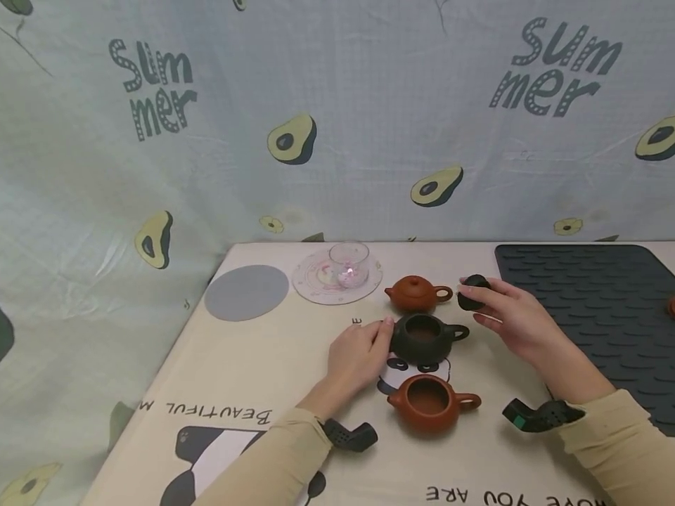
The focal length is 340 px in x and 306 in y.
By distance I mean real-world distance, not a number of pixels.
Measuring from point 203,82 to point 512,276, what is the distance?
0.644 m

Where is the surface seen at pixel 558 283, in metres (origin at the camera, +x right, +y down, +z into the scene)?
(0.403, 0.061, 0.594)

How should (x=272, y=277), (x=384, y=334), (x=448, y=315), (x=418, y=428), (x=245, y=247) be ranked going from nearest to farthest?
(x=418, y=428) → (x=384, y=334) → (x=448, y=315) → (x=272, y=277) → (x=245, y=247)

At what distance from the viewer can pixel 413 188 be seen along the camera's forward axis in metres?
0.625

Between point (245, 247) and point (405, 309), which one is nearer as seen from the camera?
point (405, 309)

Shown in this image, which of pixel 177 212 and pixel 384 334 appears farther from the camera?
pixel 177 212

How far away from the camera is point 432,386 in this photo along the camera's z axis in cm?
47.9

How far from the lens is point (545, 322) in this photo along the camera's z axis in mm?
375

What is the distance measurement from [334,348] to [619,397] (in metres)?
0.336

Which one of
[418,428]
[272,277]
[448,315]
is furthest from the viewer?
[272,277]

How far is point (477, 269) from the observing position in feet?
2.098

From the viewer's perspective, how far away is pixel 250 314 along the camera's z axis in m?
0.595

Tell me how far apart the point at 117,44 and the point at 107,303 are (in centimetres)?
34.1

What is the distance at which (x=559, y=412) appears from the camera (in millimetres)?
355

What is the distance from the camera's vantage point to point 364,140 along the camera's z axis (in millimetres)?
564

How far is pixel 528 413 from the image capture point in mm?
368

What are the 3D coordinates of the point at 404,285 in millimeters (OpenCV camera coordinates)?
(111, 61, 556)

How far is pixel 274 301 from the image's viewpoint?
2.031 ft

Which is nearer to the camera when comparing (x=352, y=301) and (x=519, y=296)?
(x=519, y=296)

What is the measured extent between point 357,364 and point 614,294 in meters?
0.478

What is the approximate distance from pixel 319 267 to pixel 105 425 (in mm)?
410

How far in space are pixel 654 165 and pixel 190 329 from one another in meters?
0.848

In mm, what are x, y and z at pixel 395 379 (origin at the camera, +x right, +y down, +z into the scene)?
(84, 203, 482)
